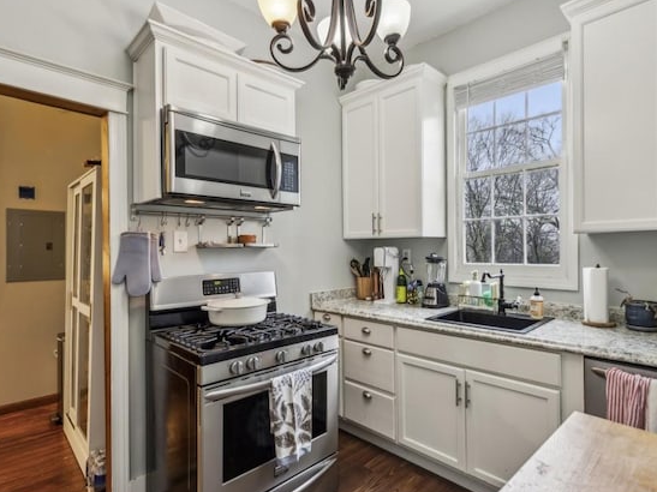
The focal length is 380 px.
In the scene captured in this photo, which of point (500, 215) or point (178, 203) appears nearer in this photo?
point (178, 203)

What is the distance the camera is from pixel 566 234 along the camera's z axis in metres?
2.24

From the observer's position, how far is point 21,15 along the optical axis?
1.83 metres

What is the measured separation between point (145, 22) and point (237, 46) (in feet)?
1.60

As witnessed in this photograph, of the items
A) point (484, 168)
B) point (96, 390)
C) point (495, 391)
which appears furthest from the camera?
point (484, 168)

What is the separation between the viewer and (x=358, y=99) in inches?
119

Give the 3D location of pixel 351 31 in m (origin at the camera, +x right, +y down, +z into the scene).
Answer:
(0.08, -0.76, 1.35)

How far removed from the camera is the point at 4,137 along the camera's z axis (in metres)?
3.40

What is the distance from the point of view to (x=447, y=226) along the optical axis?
9.23 ft

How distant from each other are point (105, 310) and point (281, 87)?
1643 mm

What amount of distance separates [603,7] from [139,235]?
2.61m

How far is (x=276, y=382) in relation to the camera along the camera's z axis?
1819 mm

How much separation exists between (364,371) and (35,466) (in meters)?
2.14

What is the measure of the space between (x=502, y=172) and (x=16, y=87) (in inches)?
107

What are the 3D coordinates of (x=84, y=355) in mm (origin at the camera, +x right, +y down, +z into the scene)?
(-1562, 706, 2572)

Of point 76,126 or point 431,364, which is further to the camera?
point 76,126

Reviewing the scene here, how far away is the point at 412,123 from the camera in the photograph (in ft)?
8.75

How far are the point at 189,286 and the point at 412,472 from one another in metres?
1.73

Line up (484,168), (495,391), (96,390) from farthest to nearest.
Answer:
(484,168) > (96,390) > (495,391)

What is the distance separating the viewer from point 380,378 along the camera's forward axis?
2.46 metres

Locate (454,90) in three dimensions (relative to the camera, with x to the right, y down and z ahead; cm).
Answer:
(93, -115, 276)

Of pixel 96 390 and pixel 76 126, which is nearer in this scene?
pixel 96 390

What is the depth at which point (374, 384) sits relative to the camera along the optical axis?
2495 millimetres
